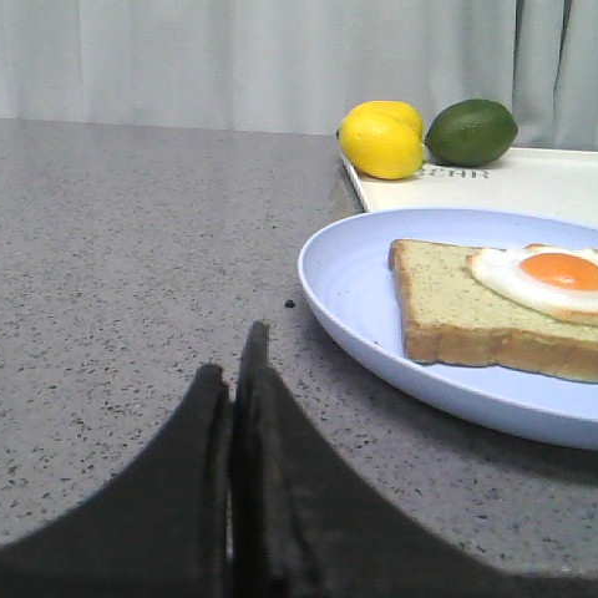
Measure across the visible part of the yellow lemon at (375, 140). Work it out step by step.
Real span ≈ 7.2 cm
Opposite edges: (339, 140), (420, 140)
Apparent span = 420 - 339 = 81 px
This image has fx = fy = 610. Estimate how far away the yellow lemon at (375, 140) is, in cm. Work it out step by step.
Depth = focal length * real span / apparent span = 610 * 7.2 / 81 = 54.2 cm
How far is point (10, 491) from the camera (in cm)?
20.6
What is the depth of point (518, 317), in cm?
28.2
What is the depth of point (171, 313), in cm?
32.5
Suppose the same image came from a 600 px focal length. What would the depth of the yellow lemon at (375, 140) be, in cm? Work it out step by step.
Depth = focal length * real span / apparent span = 600 * 7.2 / 81 = 53.3 cm
